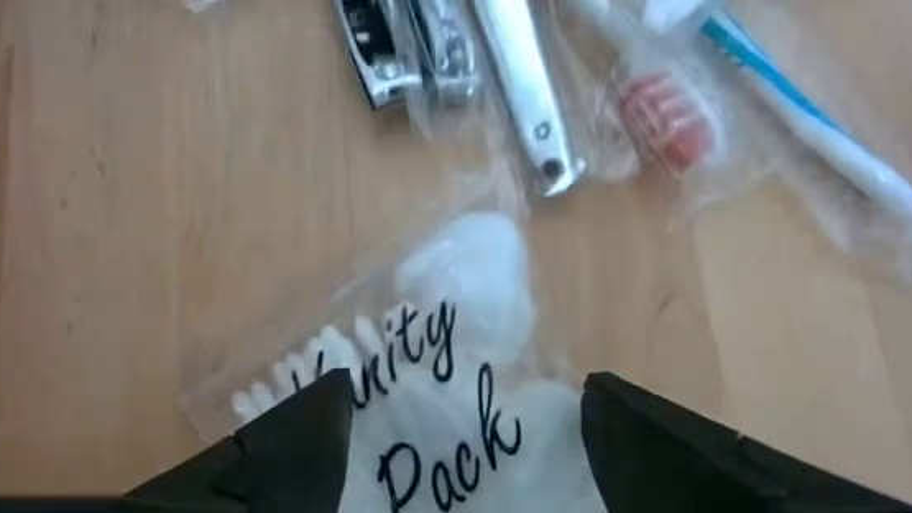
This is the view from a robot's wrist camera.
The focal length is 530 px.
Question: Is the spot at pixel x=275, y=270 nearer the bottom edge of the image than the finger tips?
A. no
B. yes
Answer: A. no

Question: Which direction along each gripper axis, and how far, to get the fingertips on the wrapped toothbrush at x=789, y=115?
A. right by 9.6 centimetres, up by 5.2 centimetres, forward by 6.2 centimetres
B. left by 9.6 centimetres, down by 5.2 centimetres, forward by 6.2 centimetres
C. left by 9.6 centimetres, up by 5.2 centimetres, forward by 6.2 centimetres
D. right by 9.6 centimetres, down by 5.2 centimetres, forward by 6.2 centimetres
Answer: A. right by 9.6 centimetres, up by 5.2 centimetres, forward by 6.2 centimetres

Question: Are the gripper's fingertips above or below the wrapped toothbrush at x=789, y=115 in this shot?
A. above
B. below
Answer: B. below

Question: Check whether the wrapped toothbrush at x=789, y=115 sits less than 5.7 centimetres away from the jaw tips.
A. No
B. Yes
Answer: A. No

